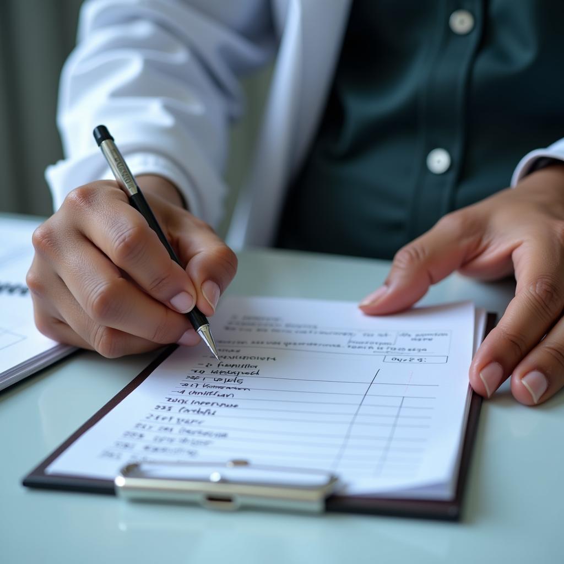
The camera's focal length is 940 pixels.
Operator: how far away is the metal clip at column 227, row 486 from the camera in this shot
Robot: ~35.7 cm
Operator: Is the camera closer to the pen at column 149, row 216 than to the clipboard at column 245, row 482?
Robot: Nope
Operator: How much distance separates the camera from the spot at pixel column 512, row 344?
Robot: ~43.5 cm
Operator: The spot at pixel column 362, row 374 and the clipboard at column 245, row 482: distance?
Robot: ~10.0 cm
Operator: Pick the nearer of the spot at pixel column 12, row 478 and the spot at pixel column 524, row 310.
Robot: The spot at pixel column 12, row 478
Operator: What's the distance to the spot at pixel column 362, row 374 from the camera position?
Robot: ~43.8 cm
